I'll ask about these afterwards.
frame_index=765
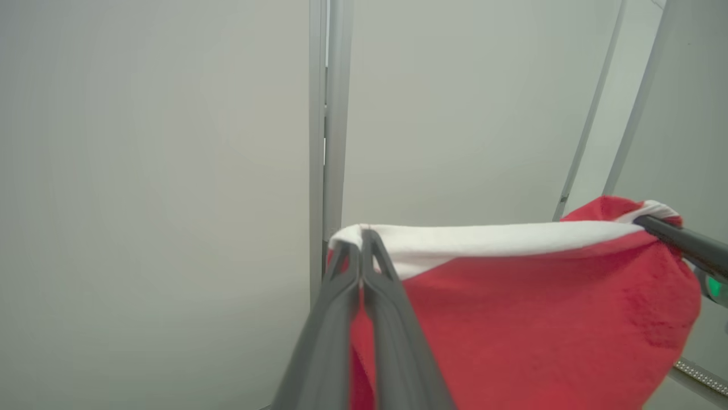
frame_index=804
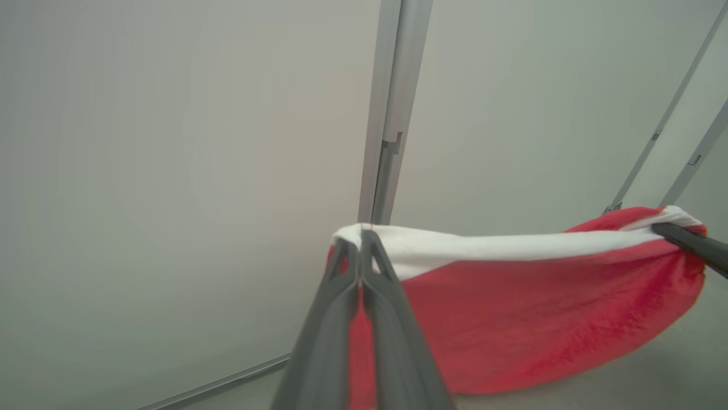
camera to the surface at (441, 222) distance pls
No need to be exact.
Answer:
55 cm
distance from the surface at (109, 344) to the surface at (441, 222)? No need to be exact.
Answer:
54 cm
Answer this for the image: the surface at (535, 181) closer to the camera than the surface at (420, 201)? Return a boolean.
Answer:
False
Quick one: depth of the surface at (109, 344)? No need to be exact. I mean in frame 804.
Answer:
33 cm
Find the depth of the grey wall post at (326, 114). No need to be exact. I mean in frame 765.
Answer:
50 cm
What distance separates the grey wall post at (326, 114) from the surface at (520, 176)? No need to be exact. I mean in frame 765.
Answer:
64 cm
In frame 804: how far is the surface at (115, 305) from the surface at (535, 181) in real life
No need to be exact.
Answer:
77 cm
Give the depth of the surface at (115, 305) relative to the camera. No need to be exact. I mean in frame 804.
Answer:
31 cm
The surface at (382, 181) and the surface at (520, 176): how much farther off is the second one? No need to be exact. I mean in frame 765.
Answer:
21 cm
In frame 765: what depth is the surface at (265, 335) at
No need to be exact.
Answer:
57 cm
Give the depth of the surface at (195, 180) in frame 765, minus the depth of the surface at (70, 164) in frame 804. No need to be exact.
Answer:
18 cm
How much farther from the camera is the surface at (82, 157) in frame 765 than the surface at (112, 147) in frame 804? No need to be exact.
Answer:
9 cm
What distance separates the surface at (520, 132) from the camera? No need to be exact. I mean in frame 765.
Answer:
77 cm
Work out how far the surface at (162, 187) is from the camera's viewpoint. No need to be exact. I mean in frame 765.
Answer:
39 cm
